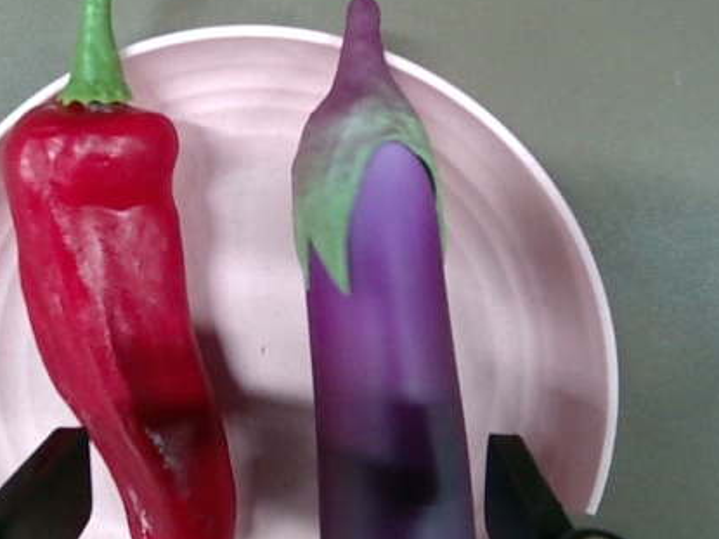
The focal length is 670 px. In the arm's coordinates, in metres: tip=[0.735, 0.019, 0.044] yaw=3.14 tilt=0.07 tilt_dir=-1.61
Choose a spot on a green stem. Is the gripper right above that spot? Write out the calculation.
Green stem: pixel (97, 45)
Going straight down, the gripper lands at: (297, 418)
Offset right in the picture ≈ -0.045 m
Offset up in the picture ≈ 0.106 m
Picture right, in the arm's axes = (cos(yaw), sin(yaw)) = (cos(3.14), sin(3.14)) = (-1.000, 0.002)
Picture up, in the arm's axes = (-sin(yaw), cos(yaw)) = (-0.002, -1.000)
Move = offset right * picture right + offset up * picture up = -0.045 * (-1.000, 0.002) + 0.106 * (-0.002, -1.000) = (0.045, -0.106) m
Target = tip + move = (0.735, 0.019) + (0.045, -0.106) = (0.780, -0.087) m
Length of the move = sqrt(0.045^2 + (-0.106)^2) = 0.115 m
Lined up (within 0.02 m)? 0.115 >= 0.02, so no
